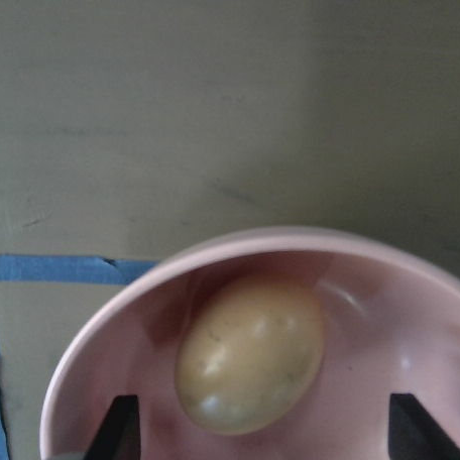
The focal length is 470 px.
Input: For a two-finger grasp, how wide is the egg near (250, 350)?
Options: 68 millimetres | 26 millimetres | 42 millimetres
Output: 42 millimetres
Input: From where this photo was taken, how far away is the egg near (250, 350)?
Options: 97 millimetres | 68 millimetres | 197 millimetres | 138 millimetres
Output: 138 millimetres
